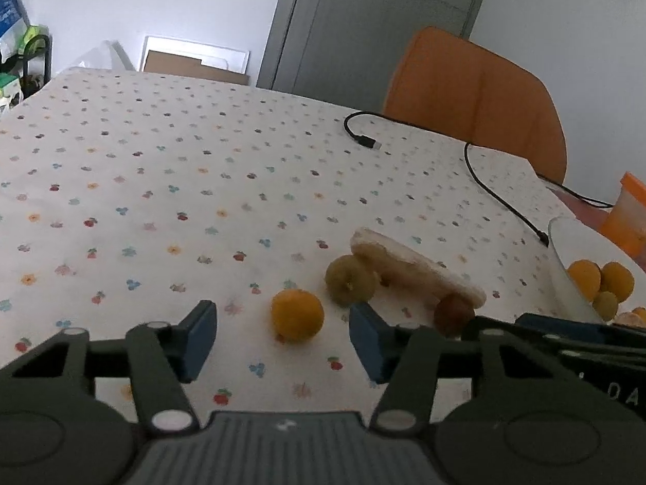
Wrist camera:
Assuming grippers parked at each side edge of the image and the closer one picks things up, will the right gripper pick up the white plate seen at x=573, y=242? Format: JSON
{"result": "yes"}
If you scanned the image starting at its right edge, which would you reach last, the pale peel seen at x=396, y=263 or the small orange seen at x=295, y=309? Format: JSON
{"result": "the small orange"}
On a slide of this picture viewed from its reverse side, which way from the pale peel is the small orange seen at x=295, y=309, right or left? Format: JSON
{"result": "right"}
